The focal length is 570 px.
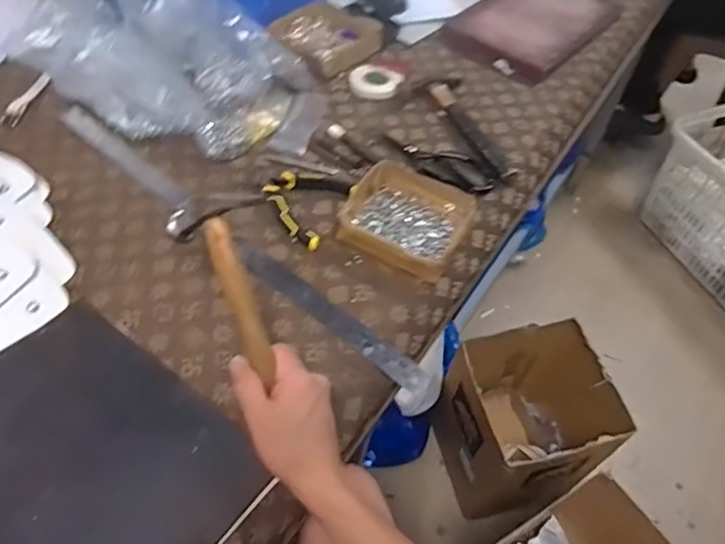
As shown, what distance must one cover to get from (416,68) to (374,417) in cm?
56.2

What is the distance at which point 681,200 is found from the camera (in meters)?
1.558

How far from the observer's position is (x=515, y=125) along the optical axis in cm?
84.4

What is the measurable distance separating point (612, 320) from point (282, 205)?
1.211 m

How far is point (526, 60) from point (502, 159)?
0.235m

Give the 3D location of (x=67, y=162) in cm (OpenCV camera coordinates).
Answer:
(-38.5, -14.3, 73.3)

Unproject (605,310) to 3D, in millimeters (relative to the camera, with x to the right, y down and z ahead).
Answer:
(683, 109, 1612)

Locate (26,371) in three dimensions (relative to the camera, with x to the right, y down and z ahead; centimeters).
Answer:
(-32.6, 9.7, 54.5)

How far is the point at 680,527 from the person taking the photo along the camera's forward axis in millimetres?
1216

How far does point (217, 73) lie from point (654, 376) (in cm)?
129.4

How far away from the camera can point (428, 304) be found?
0.653 meters

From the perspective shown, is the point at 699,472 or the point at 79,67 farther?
the point at 699,472

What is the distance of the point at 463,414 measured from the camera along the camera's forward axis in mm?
1092

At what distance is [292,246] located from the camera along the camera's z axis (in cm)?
67.3

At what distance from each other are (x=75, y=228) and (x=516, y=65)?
70.4 centimetres

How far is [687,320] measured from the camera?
154.4 cm

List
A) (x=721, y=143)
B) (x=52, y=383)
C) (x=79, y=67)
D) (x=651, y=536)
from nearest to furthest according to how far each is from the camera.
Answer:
(x=52, y=383) → (x=79, y=67) → (x=651, y=536) → (x=721, y=143)

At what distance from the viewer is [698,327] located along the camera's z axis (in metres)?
1.523

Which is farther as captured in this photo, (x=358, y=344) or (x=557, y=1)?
(x=557, y=1)

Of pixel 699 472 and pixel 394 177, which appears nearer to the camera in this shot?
pixel 394 177

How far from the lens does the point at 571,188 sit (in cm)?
185.0

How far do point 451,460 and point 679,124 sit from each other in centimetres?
109.2

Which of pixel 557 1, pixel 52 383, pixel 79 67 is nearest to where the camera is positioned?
pixel 52 383
